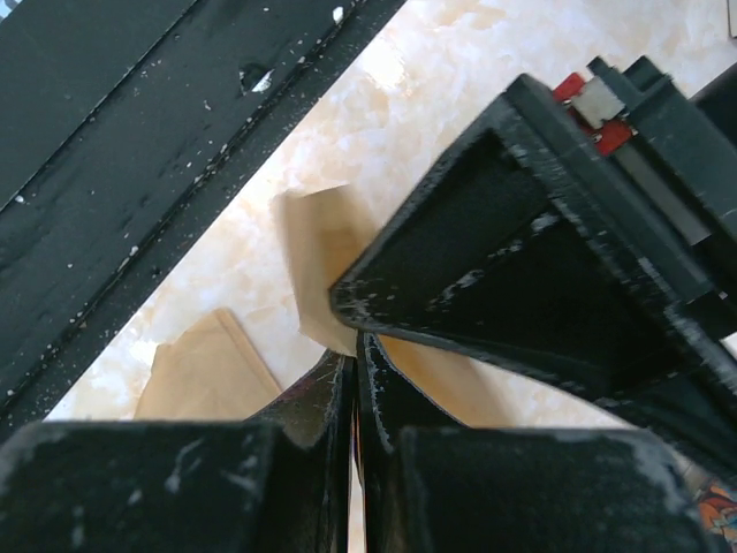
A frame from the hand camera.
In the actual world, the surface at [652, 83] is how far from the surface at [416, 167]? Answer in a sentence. distance from the surface at [652, 83] to the surface at [416, 167] is roughly 211 millimetres
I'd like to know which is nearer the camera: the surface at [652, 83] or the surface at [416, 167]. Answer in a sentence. When the surface at [652, 83] and the surface at [416, 167] are compared by distance to the camera, the closer is the surface at [652, 83].
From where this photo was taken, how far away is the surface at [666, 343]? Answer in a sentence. Relative to the camera, the surface at [666, 343] sits at a depth of 90 millimetres.
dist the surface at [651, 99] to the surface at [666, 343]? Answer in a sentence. Between the surface at [651, 99] and the surface at [666, 343], the distance is 50 millimetres.
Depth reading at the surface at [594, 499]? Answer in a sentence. By my estimate, the surface at [594, 499] is 31 millimetres from the camera.
